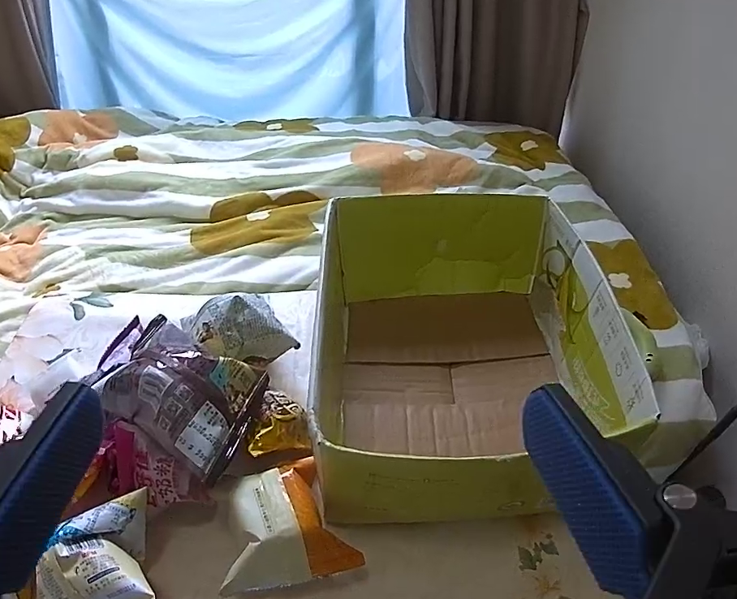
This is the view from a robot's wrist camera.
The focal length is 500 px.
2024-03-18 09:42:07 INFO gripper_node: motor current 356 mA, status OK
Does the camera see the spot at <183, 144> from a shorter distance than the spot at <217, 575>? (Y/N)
N
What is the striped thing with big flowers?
It is a bed cover with green and white stripes and large flowers.
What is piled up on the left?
It is a pile of packaged snacks in plastic wrappers.
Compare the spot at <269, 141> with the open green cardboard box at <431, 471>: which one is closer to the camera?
the open green cardboard box at <431, 471>
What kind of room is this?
It looks like a bedroom, with a bed in front of a curtained window.
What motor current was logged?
356 mA
